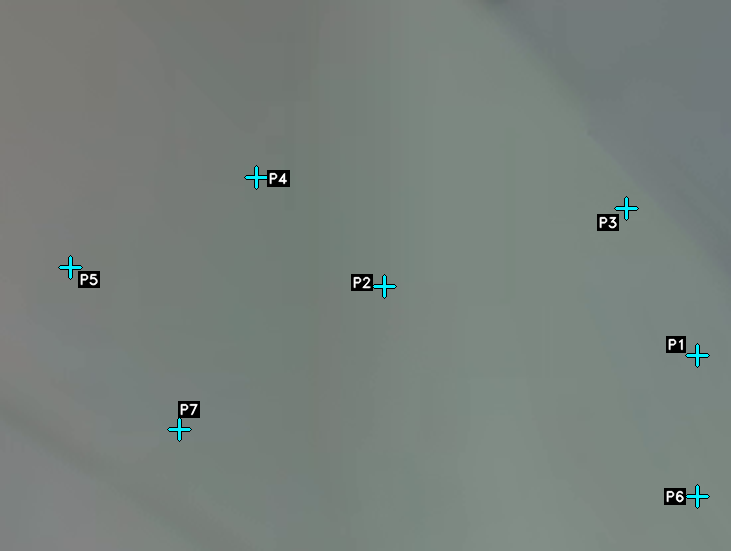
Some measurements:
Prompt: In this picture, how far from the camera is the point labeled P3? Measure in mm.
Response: 1053 mm

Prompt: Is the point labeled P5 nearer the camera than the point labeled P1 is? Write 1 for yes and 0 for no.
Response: 1

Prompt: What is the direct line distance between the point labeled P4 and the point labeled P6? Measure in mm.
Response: 355 mm

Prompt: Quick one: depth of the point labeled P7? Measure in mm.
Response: 484 mm

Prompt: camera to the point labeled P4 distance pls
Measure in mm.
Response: 626 mm

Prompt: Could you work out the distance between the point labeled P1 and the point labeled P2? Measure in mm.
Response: 400 mm

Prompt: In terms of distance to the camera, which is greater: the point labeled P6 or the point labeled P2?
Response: The point labeled P6

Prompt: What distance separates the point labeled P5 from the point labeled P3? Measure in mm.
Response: 624 mm

